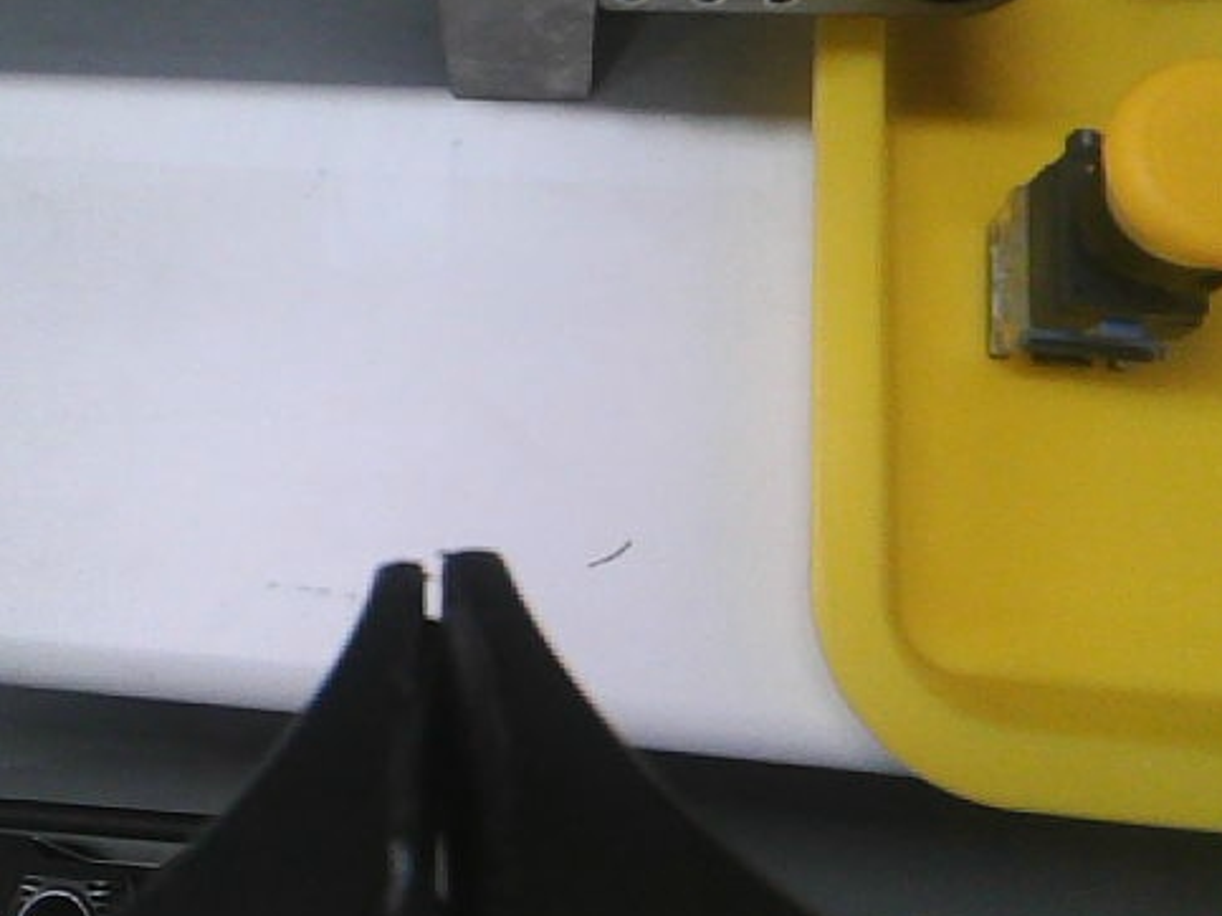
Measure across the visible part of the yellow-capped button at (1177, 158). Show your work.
True size ≈ 3.4 cm
Edge pixels: (1177, 67), (1177, 261)
Size in pixels = 261 - 67 = 194 px
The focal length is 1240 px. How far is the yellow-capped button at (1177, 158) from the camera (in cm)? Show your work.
Distance from the camera = focal length * true size / size in pixels = 1240 * 3.4 / 194 = 21.7 cm
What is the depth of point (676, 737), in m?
0.257
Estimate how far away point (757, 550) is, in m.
0.266
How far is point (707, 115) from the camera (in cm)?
29.9
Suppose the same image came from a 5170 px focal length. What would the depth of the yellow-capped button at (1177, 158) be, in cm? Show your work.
Distance from the camera = focal length * true size / size in pixels = 5170 * 3.4 / 194 = 90.6 cm
